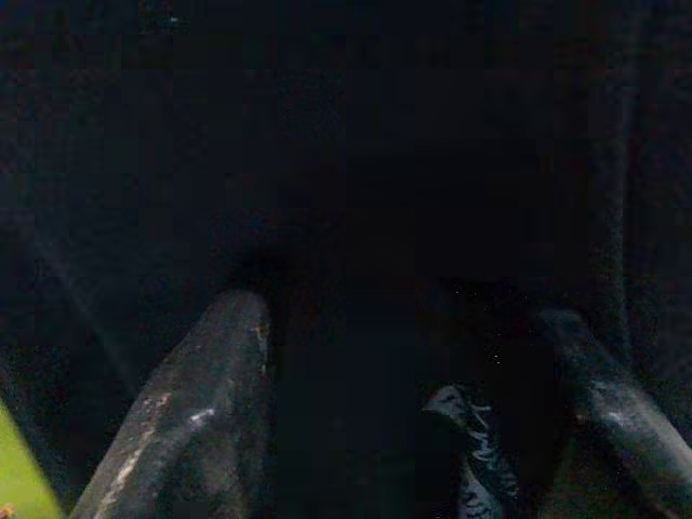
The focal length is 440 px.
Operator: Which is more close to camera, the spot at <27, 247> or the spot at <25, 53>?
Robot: The spot at <25, 53>.
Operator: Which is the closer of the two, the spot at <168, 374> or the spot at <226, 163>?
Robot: The spot at <168, 374>.
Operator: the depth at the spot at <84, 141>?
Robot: 85 millimetres.
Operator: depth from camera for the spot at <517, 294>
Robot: 73 millimetres.
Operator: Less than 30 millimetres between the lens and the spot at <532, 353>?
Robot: No.
